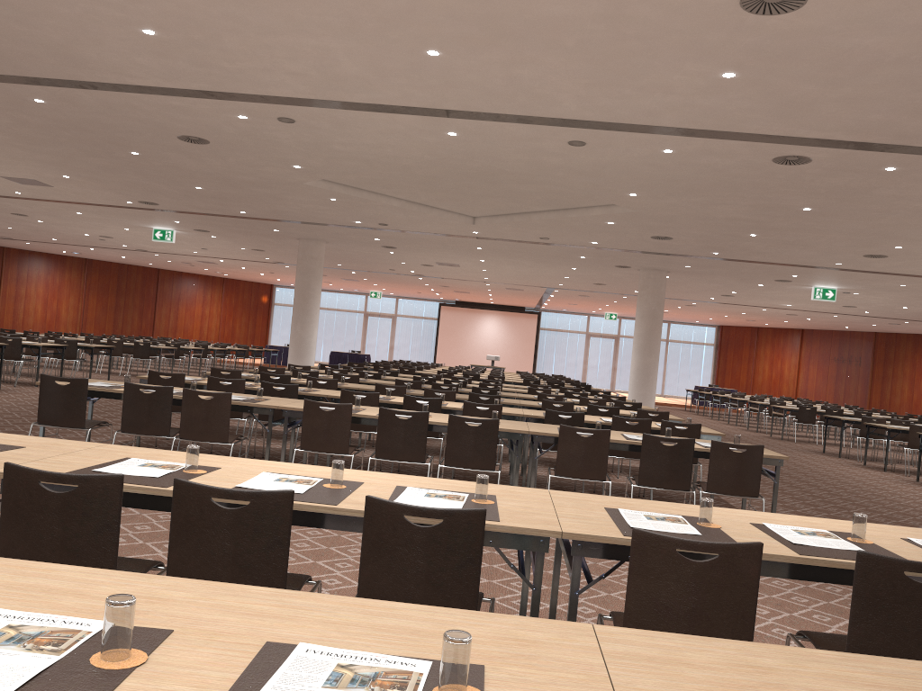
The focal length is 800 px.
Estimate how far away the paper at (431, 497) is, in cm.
345.5
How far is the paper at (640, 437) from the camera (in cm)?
743.8
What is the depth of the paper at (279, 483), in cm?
348.7
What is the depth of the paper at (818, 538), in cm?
340.0
